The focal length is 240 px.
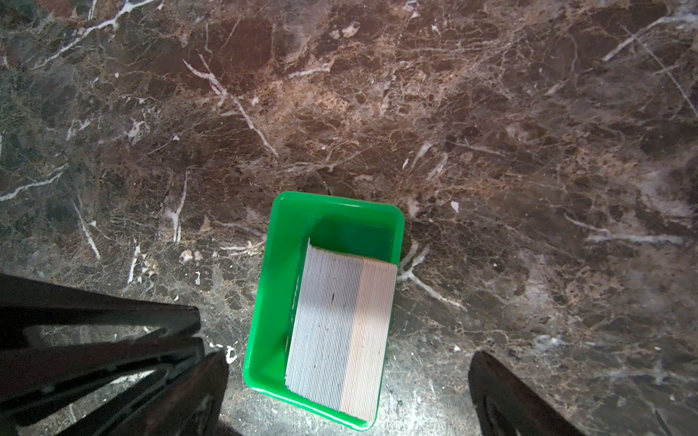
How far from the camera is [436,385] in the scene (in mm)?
175

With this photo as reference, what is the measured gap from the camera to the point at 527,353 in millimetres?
163

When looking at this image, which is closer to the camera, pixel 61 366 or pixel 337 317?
pixel 61 366

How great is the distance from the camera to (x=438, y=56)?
0.200 meters

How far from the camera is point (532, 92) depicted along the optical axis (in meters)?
0.179

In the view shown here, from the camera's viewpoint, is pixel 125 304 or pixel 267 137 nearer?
pixel 125 304

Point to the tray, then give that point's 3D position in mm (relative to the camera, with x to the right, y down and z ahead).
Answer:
(279, 264), at (-51, 27, 184)

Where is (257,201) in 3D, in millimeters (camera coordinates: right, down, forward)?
(-84, -22, 231)

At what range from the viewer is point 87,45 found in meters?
0.325

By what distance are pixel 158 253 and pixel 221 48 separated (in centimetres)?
21.5

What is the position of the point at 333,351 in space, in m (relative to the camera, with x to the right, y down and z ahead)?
(-0.008, 0.071, 0.148)

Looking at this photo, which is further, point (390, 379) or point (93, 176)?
point (93, 176)

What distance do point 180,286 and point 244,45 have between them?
241mm

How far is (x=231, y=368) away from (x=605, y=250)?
0.298 meters

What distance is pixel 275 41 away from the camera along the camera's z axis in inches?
9.64

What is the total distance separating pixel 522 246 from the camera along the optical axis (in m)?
0.171

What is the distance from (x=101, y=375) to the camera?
0.291 ft

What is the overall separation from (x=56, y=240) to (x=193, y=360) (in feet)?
1.123
